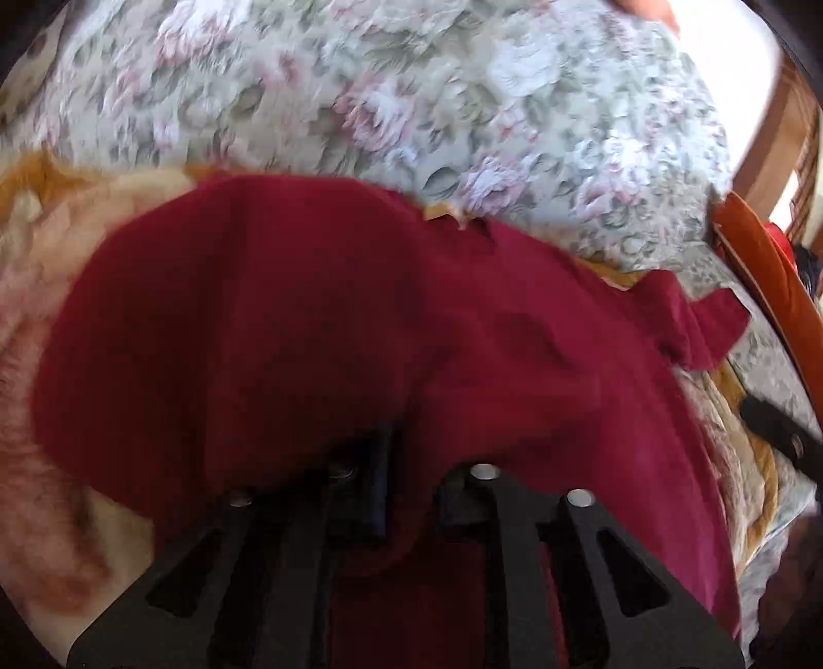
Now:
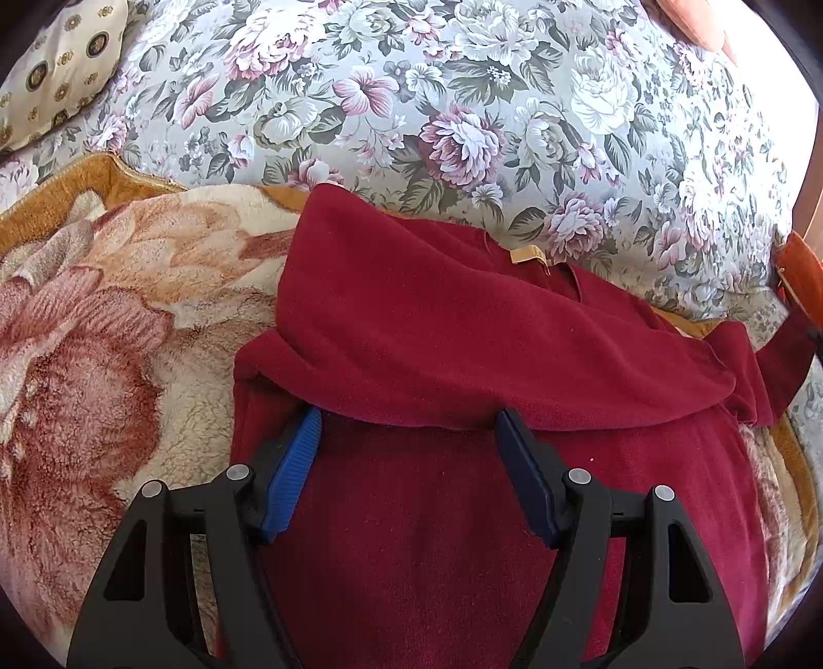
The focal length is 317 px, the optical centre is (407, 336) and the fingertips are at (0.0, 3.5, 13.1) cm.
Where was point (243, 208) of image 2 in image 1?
[167, 190]
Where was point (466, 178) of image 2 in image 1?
[379, 143]
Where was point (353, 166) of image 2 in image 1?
[270, 140]
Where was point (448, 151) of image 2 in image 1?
[361, 120]
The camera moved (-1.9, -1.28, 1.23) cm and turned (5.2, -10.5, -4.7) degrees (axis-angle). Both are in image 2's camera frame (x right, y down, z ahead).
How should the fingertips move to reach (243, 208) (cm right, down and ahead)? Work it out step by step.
Match in image 1: (167, 190)
Lens distortion: too large to triangulate
Estimated depth ≈ 22.3 cm
Right of the camera ≈ -13.7 cm
Down from the camera ≈ -10.6 cm
Offset = (right, down, depth) - fingertips = (-13.7, -10.6, 22.3) - (0.0, 3.5, 13.1) = (-13.7, -14.1, 9.2) cm
If I closed now, would that point be between the fingertips? no
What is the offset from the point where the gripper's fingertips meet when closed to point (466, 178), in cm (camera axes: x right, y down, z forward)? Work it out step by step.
Match in image 1: (379, 143)
Lens distortion: too large to triangulate
Estimated depth ≈ 27.6 cm
Right of the camera ≈ 5.7 cm
Down from the camera ≈ -15.3 cm
Offset = (right, down, depth) - fingertips = (5.7, -15.3, 27.6) - (0.0, 3.5, 13.1) = (5.7, -18.8, 14.5) cm
If I closed now, would that point be between the fingertips? no
